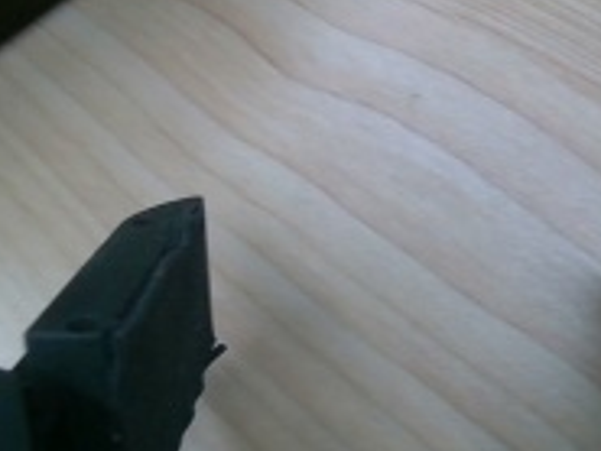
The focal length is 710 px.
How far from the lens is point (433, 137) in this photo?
122 millimetres

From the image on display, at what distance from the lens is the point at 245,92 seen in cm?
13.3

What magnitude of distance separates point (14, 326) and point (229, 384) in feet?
0.124

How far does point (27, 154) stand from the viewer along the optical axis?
0.134 metres

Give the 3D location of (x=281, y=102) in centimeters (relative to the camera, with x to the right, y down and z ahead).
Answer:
(-0.3, -2.3, 13.0)

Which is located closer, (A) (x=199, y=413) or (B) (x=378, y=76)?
(A) (x=199, y=413)

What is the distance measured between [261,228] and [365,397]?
33 millimetres

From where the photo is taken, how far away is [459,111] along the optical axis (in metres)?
0.124

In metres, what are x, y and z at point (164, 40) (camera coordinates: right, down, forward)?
(-0.027, -0.037, 0.141)

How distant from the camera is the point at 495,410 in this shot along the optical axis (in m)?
0.102

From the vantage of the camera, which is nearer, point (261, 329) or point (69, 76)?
point (261, 329)

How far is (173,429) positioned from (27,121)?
0.082 metres

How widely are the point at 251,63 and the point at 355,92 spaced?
0.022 m

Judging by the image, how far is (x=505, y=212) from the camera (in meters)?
0.114

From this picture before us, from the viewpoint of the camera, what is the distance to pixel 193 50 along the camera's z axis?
0.139 m

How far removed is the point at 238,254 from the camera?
0.390 feet

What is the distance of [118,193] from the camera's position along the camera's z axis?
0.128m

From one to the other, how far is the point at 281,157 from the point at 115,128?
0.106 feet

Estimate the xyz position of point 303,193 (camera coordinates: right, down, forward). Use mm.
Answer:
(1, -6, 122)
